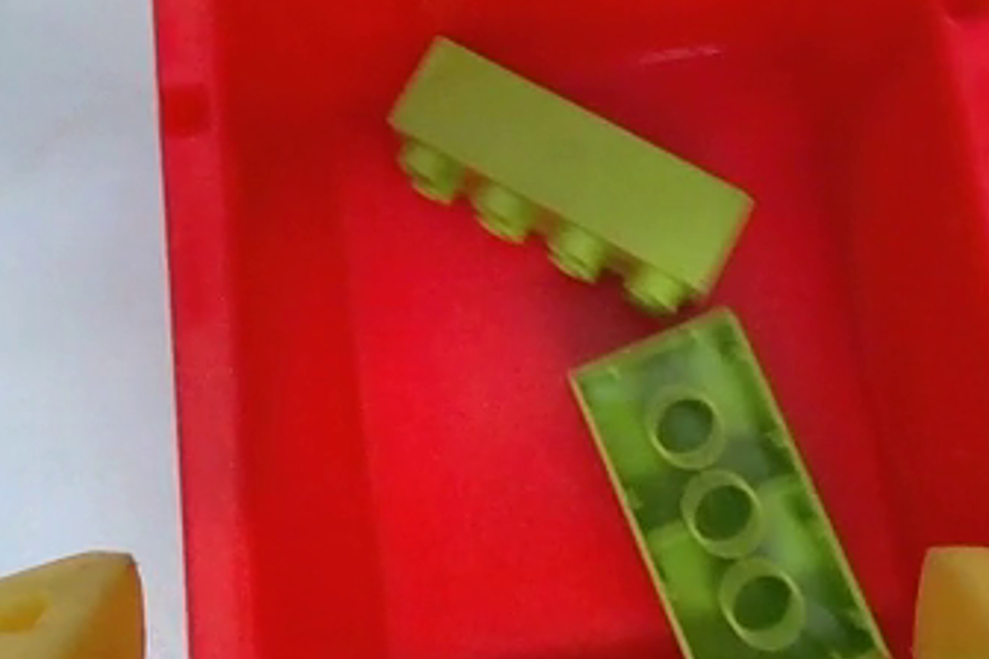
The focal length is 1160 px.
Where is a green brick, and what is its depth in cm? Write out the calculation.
Pixel: (543, 166)
Edge pixels: (401, 100), (722, 267)
Apparent size = √((722 − 401)² + (267 − 100)²) = 362 px
Real size ≈ 6.4 cm
Distance from the camera = focal length × real size / apparent size = 1160 × 6.4 / 362 = 20.5 cm
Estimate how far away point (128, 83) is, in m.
0.247
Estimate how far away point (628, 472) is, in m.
0.206
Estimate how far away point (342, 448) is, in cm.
21.9
